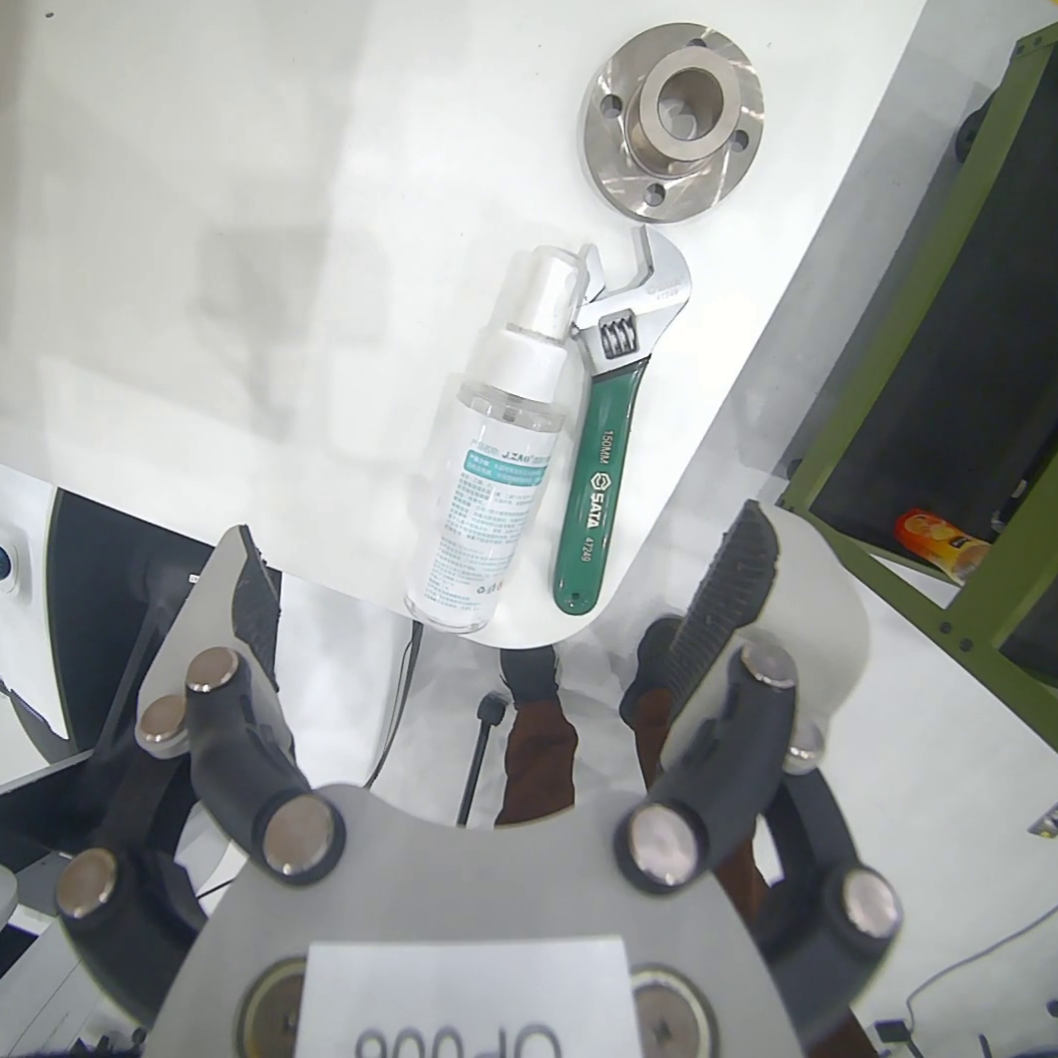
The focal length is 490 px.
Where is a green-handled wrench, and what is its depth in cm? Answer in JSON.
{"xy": [613, 422], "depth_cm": 18.3}
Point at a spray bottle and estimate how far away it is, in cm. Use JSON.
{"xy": [496, 459], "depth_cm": 16.3}
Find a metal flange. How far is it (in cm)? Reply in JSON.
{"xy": [671, 117], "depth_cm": 14.4}
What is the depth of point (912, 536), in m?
0.675
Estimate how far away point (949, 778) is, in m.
1.051
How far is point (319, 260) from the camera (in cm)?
17.9
